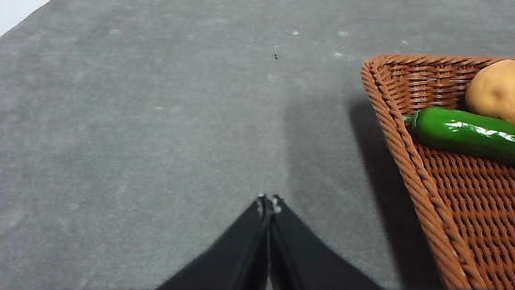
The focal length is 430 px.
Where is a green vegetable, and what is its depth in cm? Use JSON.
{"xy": [457, 131], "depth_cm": 32.5}
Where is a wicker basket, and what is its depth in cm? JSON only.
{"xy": [490, 216], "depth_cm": 28.2}
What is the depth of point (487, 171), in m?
0.32
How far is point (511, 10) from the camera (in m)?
0.70
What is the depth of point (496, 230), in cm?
27.2
